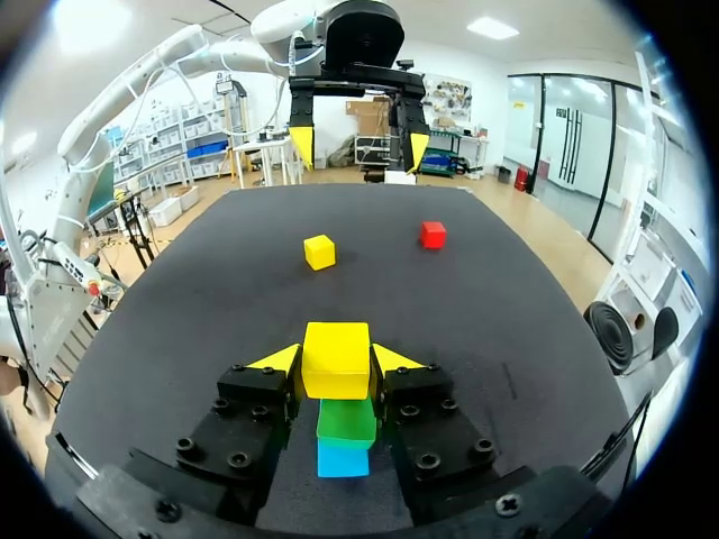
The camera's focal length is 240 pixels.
- the yellow cube at pixel (335, 356) depth from viewpoint: 4 in
- point (283, 207) depth from viewpoint: 19 in
- point (335, 213) depth from viewpoint: 17 in
